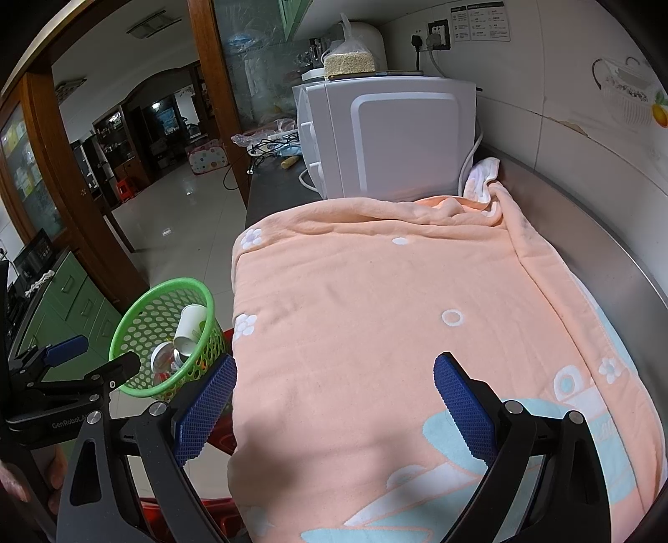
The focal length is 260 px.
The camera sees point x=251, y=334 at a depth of 31.3 cm.
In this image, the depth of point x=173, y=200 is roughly 292.3 cm.
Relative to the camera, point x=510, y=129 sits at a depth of 32.9 cm.
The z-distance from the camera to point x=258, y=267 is 39.9 cm.
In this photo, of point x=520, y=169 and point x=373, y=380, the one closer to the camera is point x=373, y=380.
